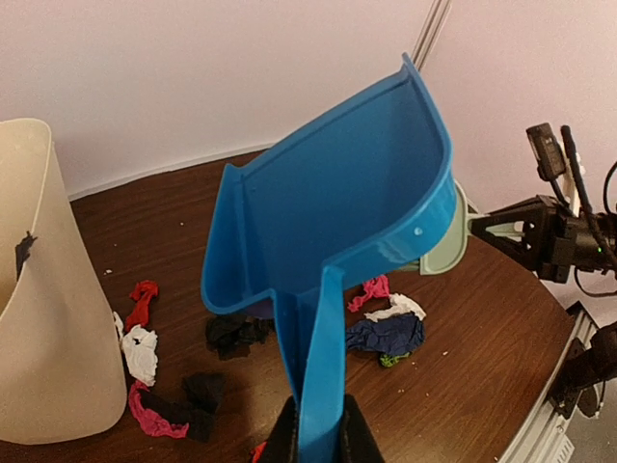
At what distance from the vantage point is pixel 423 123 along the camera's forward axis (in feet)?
0.408

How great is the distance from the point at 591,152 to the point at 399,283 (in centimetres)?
49.8

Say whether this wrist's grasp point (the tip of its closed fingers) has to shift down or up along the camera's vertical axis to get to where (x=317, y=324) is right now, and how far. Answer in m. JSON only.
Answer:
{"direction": "up", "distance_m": 0.031}

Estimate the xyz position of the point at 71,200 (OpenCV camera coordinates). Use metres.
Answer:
(-0.429, -0.072, 0.455)

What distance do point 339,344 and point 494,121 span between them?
0.766 metres

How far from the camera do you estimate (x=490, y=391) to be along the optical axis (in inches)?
16.35

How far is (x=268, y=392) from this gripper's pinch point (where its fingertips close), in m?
0.296

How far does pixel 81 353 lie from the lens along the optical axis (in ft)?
0.579

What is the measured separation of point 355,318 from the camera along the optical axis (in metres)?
0.450

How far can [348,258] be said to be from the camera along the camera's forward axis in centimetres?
9.4

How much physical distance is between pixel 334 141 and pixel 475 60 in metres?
0.710

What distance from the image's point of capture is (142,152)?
51.4cm

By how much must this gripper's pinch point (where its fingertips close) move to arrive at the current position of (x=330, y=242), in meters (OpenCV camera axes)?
(0.004, -0.052, 0.038)

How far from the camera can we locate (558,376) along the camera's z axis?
0.455m

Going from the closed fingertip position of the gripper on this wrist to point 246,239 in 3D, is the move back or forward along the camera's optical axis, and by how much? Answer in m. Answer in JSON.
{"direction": "forward", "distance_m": 0.067}

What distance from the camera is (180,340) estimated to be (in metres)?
0.367

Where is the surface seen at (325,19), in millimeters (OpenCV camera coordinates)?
(17, -428, 529)

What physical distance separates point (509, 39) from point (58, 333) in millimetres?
862

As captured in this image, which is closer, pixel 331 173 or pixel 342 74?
pixel 331 173

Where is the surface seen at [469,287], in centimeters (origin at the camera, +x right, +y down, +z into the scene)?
(28.1, 8.5, 54.6)

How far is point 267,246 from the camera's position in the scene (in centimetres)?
15.0

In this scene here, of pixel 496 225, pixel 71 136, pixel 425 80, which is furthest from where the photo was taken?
pixel 425 80

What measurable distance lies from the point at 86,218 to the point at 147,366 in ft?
0.944

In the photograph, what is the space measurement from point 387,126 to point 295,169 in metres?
0.051

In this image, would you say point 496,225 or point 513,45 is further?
point 513,45

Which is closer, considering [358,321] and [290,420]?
[290,420]

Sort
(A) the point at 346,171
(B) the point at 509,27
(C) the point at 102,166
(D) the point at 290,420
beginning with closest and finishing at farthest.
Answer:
(D) the point at 290,420
(A) the point at 346,171
(C) the point at 102,166
(B) the point at 509,27
